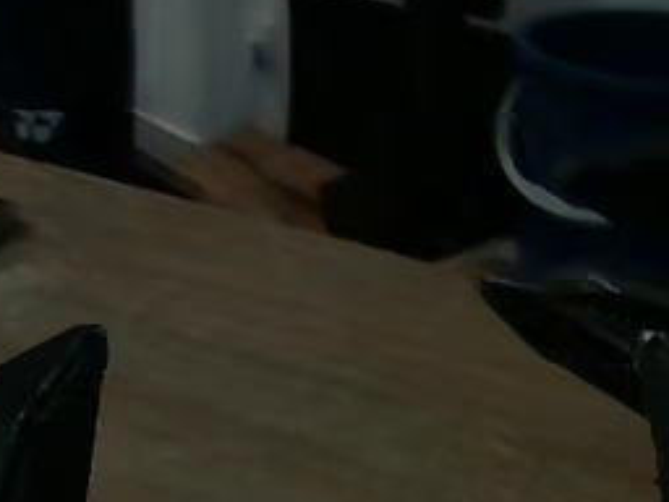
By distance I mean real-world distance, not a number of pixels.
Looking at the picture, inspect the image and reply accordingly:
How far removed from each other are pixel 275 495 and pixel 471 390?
68mm

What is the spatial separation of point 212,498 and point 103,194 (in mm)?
185

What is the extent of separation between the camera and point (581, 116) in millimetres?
951

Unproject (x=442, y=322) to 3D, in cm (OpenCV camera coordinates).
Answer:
(3.3, 2.2, 32.9)

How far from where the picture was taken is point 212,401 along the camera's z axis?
295mm

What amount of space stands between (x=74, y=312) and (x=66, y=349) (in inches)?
9.71

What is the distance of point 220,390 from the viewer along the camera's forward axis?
299mm

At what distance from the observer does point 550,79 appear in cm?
96.4

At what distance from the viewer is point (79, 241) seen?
38.0 centimetres

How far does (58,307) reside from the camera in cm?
34.2

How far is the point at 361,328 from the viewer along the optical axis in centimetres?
32.8

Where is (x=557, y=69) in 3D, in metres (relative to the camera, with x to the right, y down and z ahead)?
(0.197, -0.161, 0.942)

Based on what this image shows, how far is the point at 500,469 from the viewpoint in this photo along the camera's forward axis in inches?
10.59

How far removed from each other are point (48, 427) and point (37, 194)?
34.3 cm

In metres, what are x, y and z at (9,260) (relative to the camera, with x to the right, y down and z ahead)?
(-0.116, 0.003, 0.369)

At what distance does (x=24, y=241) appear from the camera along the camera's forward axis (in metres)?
0.381

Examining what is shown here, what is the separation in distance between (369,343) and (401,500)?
0.227 feet
